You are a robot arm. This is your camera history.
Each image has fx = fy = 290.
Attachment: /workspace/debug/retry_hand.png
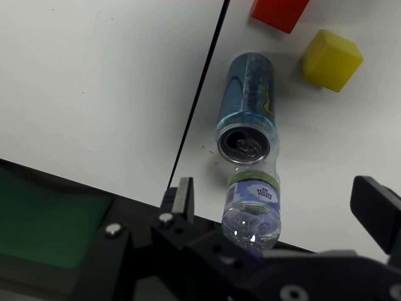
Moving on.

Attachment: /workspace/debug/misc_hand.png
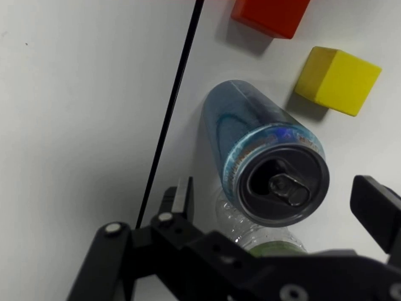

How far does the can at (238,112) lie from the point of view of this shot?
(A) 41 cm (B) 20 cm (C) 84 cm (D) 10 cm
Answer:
B
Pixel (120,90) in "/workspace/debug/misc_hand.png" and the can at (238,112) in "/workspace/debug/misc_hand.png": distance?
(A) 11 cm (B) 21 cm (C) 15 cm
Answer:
C
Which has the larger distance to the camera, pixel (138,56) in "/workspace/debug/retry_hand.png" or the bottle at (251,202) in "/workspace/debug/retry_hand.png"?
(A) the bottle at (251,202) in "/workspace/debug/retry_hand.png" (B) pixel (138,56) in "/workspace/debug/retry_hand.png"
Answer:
B
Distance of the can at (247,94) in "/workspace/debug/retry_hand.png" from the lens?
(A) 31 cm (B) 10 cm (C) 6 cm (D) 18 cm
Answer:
A
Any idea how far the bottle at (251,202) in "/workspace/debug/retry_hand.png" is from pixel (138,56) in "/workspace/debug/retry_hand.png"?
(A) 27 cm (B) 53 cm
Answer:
A
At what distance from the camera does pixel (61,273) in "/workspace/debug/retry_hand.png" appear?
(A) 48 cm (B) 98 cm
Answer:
B
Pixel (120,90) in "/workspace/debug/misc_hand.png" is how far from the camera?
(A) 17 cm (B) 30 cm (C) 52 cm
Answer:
B
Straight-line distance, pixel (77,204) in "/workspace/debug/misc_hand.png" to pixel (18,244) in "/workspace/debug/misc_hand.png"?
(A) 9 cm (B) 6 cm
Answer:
A
